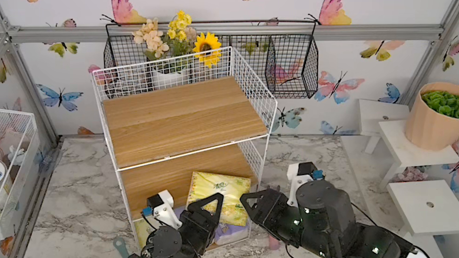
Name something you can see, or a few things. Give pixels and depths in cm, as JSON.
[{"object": "artificial pink rose stem", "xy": [8, 144], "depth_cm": 80.0}, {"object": "artificial flower bouquet in pot", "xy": [171, 47], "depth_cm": 86.7}, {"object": "pink pot with green plant", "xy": [440, 115], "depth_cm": 79.0}]
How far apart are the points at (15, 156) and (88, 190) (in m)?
0.350
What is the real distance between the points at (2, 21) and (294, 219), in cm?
88.6
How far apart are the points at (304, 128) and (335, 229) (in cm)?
79.8
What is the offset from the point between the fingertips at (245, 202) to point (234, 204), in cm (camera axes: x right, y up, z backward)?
-2.2, -0.4, 0.2
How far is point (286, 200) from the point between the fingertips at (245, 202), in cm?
10.6
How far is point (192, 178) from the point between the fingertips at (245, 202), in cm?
12.2
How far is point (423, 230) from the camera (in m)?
0.821
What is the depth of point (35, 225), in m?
1.019
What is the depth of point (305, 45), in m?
0.958
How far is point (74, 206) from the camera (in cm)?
105.6
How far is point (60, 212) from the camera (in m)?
1.041
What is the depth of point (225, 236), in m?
0.933
